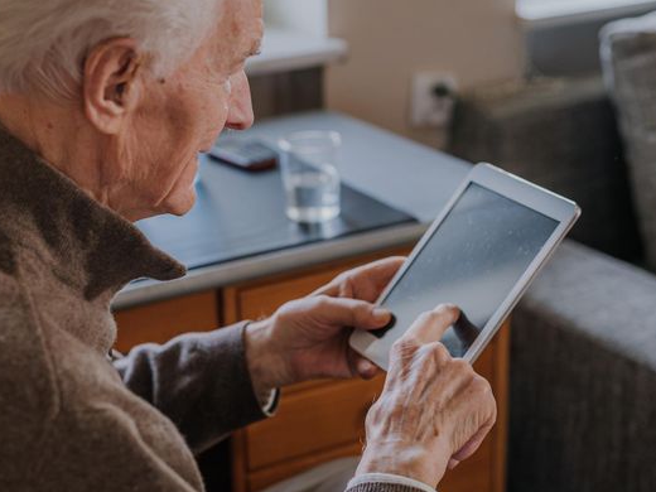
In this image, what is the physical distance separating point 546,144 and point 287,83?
1.43ft

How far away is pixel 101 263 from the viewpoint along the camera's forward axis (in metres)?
0.98

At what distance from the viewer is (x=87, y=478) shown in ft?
2.72

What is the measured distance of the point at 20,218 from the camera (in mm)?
917

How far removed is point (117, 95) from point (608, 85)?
1272 mm

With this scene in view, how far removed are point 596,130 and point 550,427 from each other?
0.55m

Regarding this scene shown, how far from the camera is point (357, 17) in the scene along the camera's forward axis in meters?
2.02

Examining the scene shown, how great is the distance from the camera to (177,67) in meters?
0.97

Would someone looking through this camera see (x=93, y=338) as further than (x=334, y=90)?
No

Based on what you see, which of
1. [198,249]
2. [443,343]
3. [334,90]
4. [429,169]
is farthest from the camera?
[334,90]

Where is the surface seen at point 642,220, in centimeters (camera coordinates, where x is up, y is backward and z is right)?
(4, -202, 51)

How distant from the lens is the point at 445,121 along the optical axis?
2173 millimetres

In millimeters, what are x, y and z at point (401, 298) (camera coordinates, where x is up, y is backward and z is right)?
(-53, -1249, 74)

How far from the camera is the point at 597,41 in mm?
2394

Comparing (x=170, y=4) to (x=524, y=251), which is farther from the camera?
(x=524, y=251)

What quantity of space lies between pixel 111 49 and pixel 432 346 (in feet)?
1.29

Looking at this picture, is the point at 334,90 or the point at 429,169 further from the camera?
the point at 334,90

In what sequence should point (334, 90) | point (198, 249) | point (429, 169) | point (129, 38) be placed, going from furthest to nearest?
1. point (334, 90)
2. point (429, 169)
3. point (198, 249)
4. point (129, 38)

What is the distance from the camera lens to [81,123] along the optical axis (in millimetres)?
938

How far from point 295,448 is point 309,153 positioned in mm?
373

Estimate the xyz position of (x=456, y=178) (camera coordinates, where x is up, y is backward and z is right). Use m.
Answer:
(0.09, -1.70, 0.18)

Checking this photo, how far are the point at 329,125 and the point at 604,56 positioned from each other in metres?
0.46

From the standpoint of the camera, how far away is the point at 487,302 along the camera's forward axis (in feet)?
3.83
